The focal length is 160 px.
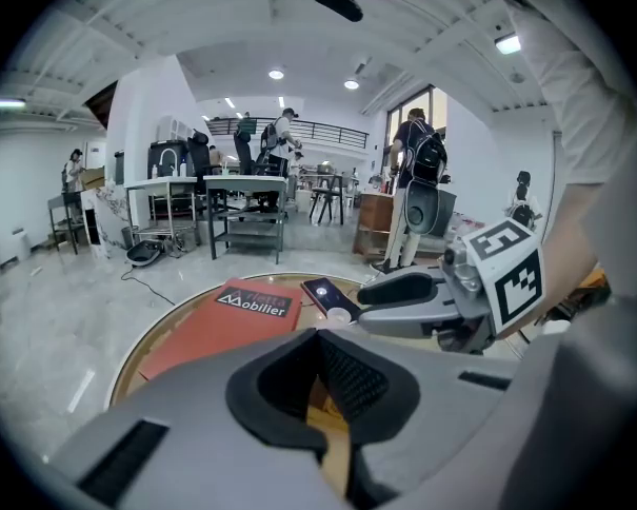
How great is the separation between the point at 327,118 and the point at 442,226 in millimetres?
6583

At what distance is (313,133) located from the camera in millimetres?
5913

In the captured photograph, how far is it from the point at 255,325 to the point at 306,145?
25.109 ft

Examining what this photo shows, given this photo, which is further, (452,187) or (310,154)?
(310,154)

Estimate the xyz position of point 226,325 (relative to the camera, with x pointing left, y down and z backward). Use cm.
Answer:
(14.4, 11.1, -21.8)

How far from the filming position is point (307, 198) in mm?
2911

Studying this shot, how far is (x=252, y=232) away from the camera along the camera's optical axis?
1.788 meters

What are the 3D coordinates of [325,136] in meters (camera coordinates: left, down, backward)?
(-0.330, -5.233, -6.026)

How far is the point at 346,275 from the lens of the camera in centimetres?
148.5

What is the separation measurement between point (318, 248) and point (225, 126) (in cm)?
750.0

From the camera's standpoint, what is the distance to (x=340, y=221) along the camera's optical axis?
2177 millimetres

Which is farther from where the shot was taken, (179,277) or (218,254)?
(218,254)

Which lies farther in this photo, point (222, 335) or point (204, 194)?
point (204, 194)

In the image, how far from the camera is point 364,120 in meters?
5.835

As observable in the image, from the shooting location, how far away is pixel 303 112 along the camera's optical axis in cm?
545.1

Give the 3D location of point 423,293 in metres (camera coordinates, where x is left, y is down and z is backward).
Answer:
(-0.129, 0.047, -0.171)

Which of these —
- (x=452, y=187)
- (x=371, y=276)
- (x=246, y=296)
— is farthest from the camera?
(x=452, y=187)

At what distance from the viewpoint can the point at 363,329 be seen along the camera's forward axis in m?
0.158

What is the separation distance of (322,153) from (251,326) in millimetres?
7658

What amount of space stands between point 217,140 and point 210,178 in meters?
6.951

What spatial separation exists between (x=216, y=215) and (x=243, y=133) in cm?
108.2

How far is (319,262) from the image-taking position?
1.682 meters

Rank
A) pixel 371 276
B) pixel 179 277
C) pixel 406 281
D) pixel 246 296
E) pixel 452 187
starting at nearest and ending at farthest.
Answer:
pixel 406 281 → pixel 246 296 → pixel 179 277 → pixel 371 276 → pixel 452 187
